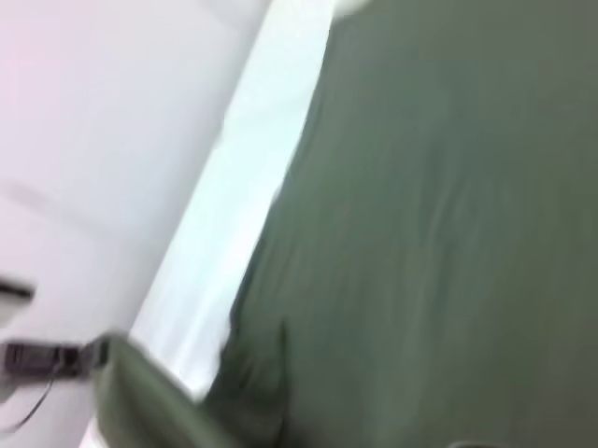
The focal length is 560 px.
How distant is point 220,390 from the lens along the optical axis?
56.0cm

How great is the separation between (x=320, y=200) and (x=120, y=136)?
44.2 centimetres

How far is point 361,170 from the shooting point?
0.54 meters

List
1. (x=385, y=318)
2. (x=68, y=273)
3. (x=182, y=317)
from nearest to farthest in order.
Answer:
(x=385, y=318) < (x=182, y=317) < (x=68, y=273)

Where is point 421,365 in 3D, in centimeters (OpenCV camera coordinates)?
(7.8, 9.4, 37.9)

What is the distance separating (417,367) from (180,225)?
0.57 meters

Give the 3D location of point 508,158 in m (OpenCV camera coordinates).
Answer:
(0.143, -0.047, 0.399)

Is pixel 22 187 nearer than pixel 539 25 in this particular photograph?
No

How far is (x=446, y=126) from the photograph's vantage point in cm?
46.6

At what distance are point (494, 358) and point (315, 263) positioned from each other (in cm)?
22.1

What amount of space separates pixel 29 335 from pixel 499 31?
28.78 inches

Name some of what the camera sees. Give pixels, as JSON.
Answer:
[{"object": "cable", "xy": [42, 399]}]

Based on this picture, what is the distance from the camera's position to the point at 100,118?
85.6 cm

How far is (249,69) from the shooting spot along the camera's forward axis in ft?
3.06

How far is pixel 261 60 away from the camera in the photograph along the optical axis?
90.6cm

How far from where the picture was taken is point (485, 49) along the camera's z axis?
1.540 ft

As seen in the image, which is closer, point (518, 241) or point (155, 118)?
point (518, 241)

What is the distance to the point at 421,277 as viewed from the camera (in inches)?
16.31
